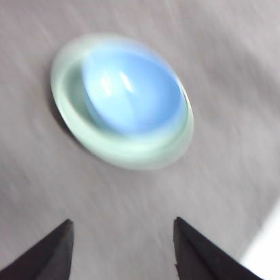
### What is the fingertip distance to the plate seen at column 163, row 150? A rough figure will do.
320 mm

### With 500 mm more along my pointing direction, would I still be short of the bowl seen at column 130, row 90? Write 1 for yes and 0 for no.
0

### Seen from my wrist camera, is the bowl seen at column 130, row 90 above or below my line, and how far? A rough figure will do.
2 mm up

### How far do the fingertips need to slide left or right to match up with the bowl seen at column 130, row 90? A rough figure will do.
8 mm to the right

